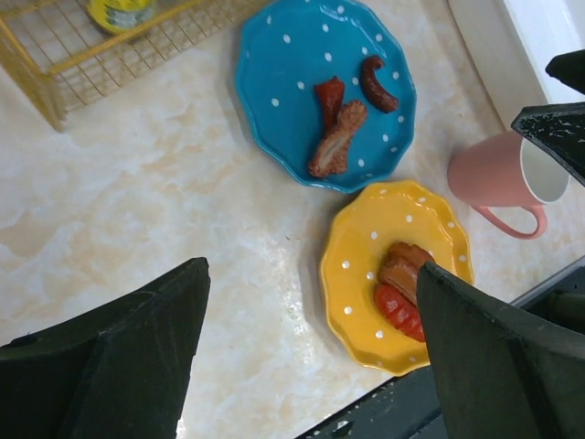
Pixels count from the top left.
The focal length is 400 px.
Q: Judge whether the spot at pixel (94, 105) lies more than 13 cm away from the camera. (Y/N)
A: Y.
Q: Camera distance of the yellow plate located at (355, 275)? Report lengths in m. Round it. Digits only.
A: 0.39
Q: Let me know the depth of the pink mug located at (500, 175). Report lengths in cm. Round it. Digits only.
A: 38
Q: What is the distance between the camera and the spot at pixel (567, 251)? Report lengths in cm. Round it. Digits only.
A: 55
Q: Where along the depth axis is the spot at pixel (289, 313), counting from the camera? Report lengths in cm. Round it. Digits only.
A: 37
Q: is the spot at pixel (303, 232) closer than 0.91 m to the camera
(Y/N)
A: Y.
